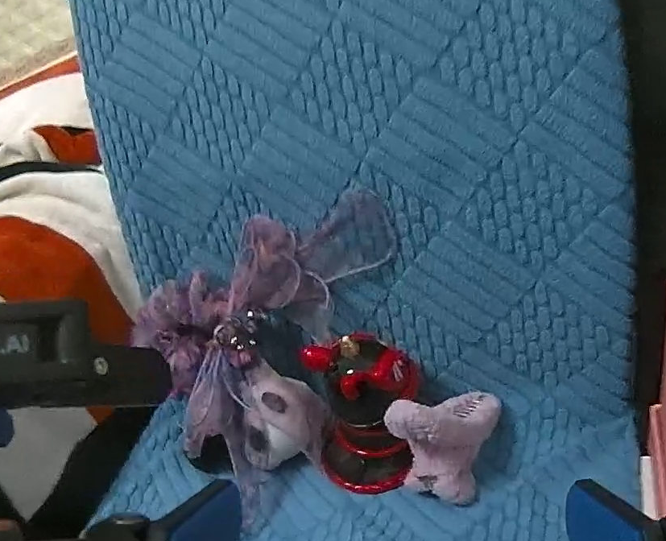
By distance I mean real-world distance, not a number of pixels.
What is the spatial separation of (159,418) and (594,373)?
0.319m

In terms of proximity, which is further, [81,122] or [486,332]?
[81,122]

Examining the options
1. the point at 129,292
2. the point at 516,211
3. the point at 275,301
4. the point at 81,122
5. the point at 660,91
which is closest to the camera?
the point at 660,91

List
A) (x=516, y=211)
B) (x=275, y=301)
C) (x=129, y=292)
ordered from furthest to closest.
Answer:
(x=129, y=292) → (x=275, y=301) → (x=516, y=211)

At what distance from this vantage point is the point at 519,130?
28.2 cm

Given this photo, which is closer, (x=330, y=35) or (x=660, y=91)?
(x=660, y=91)

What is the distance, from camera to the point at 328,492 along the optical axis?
33.6 centimetres

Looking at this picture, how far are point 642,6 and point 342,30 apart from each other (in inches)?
5.91

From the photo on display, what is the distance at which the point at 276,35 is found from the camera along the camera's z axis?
12.25 inches

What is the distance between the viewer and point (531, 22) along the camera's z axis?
259mm

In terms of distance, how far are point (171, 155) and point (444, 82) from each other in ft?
0.580

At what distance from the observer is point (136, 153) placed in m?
0.373

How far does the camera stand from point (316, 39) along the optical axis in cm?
30.5

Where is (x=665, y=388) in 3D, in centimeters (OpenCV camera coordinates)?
(17.0, 5.7, 26.7)

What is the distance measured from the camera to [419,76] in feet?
0.963

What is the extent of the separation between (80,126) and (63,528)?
41.0 centimetres

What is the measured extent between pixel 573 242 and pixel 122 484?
335 millimetres

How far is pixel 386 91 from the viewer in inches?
11.91

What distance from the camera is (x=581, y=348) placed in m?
0.311

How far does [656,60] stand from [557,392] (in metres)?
0.197

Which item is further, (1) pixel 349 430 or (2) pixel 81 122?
(2) pixel 81 122

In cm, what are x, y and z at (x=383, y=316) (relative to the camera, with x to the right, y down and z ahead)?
(3.1, 2.8, 35.9)

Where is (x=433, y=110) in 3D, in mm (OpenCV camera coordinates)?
(50, -83, 297)
